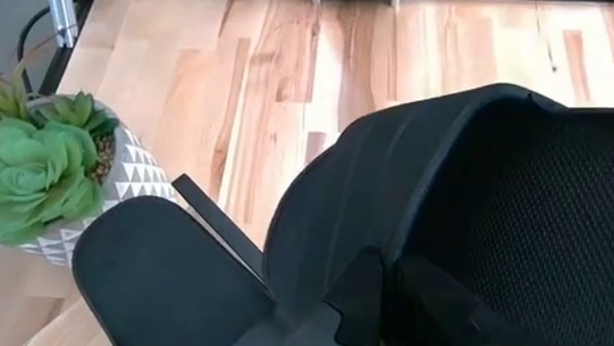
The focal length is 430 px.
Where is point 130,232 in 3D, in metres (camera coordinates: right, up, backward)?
(-0.101, -0.035, -0.258)

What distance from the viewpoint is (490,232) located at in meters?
0.142

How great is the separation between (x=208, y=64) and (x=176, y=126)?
9.5 centimetres

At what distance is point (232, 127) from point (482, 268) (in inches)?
15.96

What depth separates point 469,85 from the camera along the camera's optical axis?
50.7 centimetres

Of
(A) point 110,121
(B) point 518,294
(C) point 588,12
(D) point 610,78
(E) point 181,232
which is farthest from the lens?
(C) point 588,12

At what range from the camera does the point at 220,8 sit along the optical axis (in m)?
0.602

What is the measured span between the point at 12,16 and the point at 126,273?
21.62 inches

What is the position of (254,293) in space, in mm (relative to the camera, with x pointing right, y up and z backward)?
(-28, -66, -238)

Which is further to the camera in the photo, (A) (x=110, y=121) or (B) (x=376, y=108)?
(B) (x=376, y=108)

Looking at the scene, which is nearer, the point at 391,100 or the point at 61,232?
the point at 61,232

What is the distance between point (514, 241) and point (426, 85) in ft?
1.322

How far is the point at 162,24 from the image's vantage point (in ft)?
1.964

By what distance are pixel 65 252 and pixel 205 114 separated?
0.226 meters

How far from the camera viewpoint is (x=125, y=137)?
36.7 centimetres

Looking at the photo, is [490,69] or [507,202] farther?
[490,69]

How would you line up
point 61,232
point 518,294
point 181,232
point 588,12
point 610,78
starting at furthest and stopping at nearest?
point 588,12 > point 610,78 > point 61,232 > point 181,232 > point 518,294

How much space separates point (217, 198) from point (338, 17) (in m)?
0.287

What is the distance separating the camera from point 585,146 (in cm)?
12.6

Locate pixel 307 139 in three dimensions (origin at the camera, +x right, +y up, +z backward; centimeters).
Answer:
(0.2, 3.7, -49.5)

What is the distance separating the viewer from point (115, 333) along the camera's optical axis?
23.6 cm

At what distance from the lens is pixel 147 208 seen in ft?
0.871

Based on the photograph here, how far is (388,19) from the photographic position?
1.854 feet
